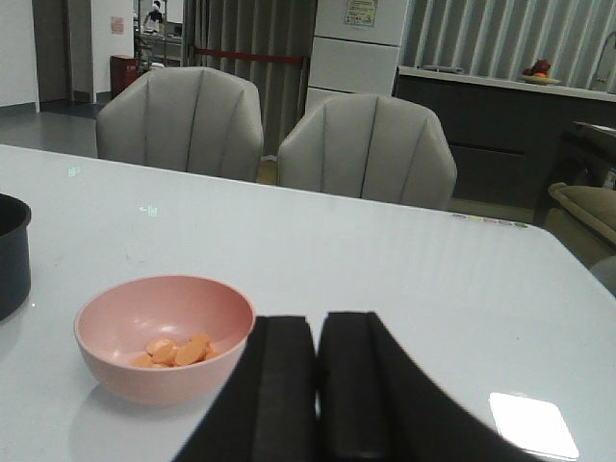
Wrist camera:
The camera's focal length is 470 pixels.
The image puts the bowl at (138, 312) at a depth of 0.412 m.
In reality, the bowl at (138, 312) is 0.129 m wide.
